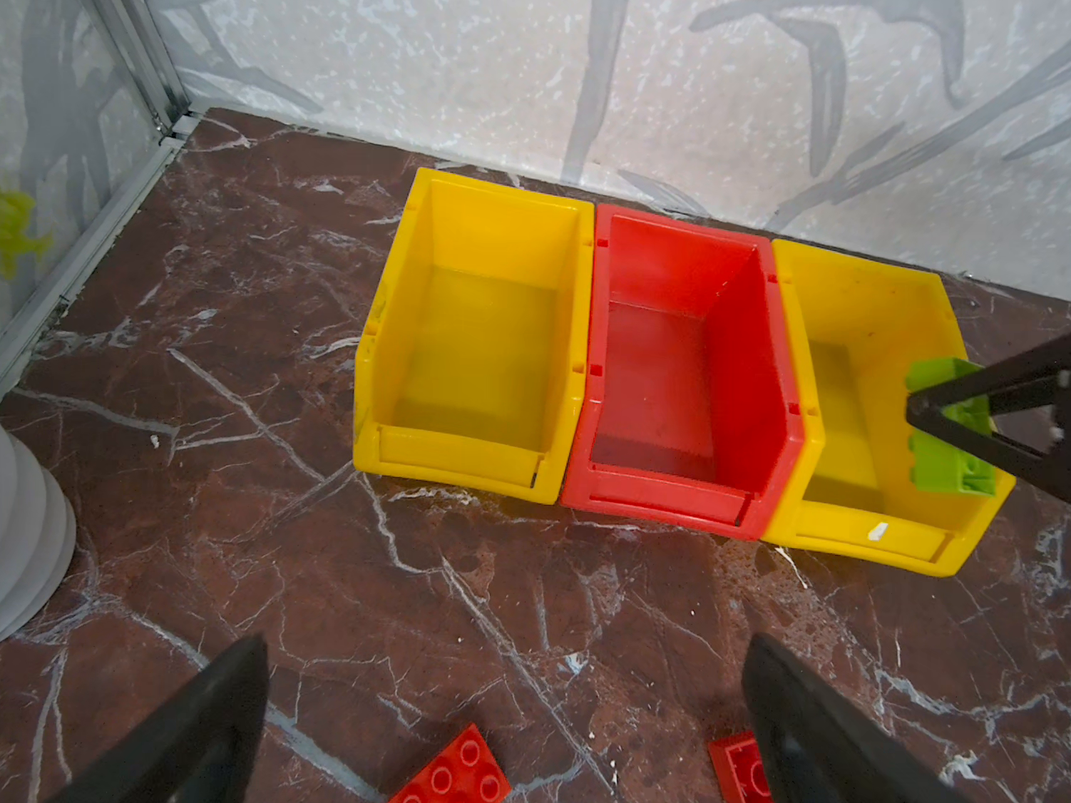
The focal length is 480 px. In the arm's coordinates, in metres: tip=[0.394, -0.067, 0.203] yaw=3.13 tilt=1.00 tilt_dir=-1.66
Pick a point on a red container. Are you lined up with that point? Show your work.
Red container: pixel (689, 421)
Going straight down, the gripper lands at: (454, 683)
Offset right in the image ~ 0.160 m
Offset up in the image ~ 0.151 m
Image right, in the arm's axes = (cos(yaw), sin(yaw)) = (cos(3.13), sin(3.13)) = (-1.000, 0.012)
Image up, in the arm's axes = (-sin(yaw), cos(yaw)) = (-0.012, -1.000)
Move = offset right * image right + offset up * image up = 0.160 * (-1.000, 0.012) + 0.151 * (-0.012, -1.000) = (-0.162, -0.149) m
New position = tip + move = (0.394, -0.067) + (-0.162, -0.149) = (0.232, -0.216) m
Length of the move = sqrt((-0.162)**2 + (-0.149)**2) = 0.220 m
Lined up (within 0.02 m)? 0.220 >= 0.02, so no
